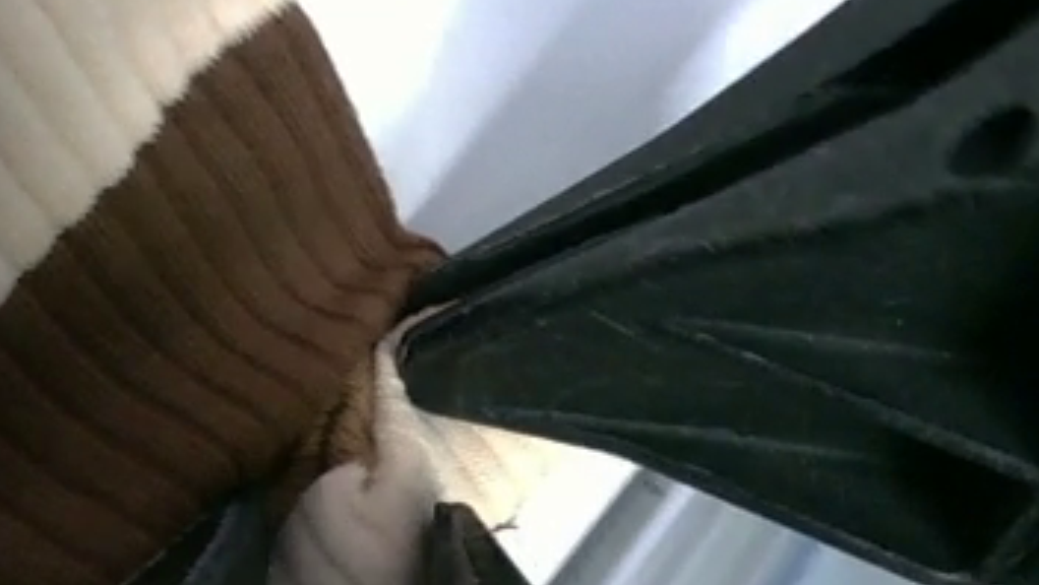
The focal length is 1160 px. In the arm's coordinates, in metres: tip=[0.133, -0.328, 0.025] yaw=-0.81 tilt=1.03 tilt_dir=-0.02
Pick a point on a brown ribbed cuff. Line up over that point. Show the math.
Brown ribbed cuff: pixel (163, 364)
Spot straight below the gripper: (345, 523)
Offset right in the image ≈ -0.020 m
Offset up in the image ≈ 0.023 m
Image right, in the arm's axes = (cos(yaw), sin(yaw)) = (cos(-0.81), sin(-0.81)) = (0.689, -0.724)
Image up, in the arm's axes = (-sin(yaw), cos(yaw)) = (0.724, 0.689)
Move = offset right × image right + offset up × image up = -0.020 × (0.689, -0.724) + 0.023 × (0.724, 0.689) = (0.003, 0.030) m
Goal = tip + move = (0.133, -0.328) + (0.003, 0.030) = (0.136, -0.298) m
Distance to move = √(0.003² + 0.030²) = 0.030 m
Lined up before the move (within 0.02 m)? 0.030 ≥ 0.02, so no
